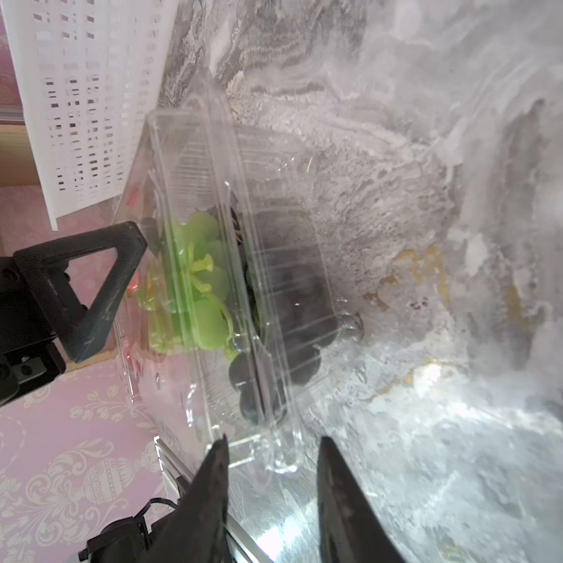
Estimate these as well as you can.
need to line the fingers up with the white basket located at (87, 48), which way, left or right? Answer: Hmm, left.
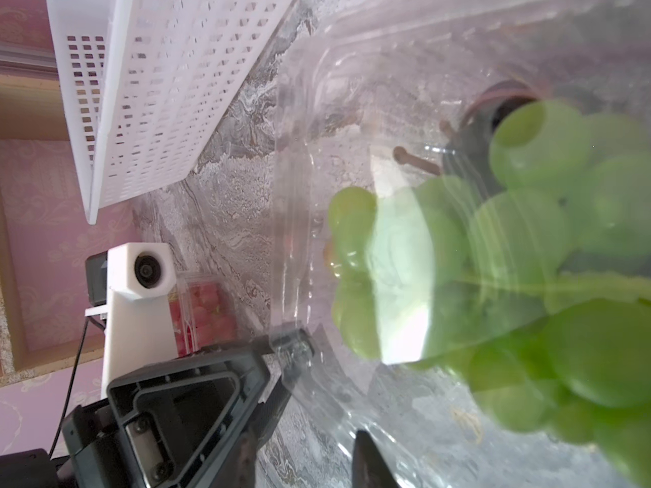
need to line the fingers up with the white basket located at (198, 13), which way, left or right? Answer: Hmm, left.
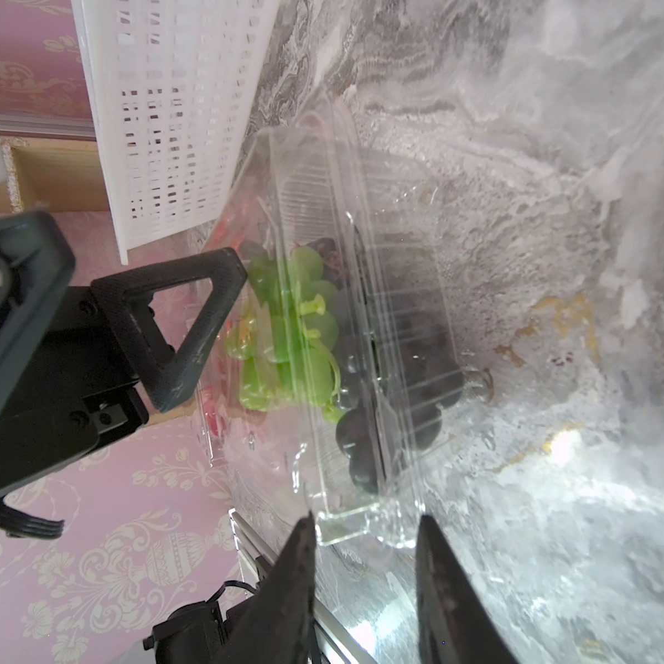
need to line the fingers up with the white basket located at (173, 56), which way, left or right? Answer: Hmm, left.
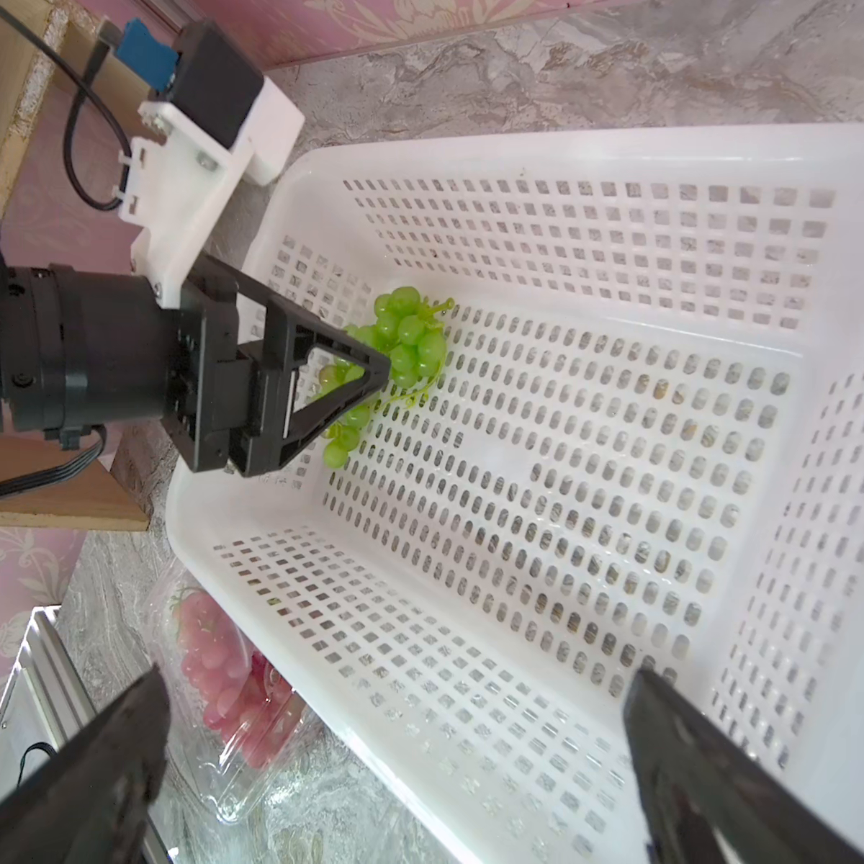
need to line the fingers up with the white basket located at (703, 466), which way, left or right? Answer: Hmm, right.
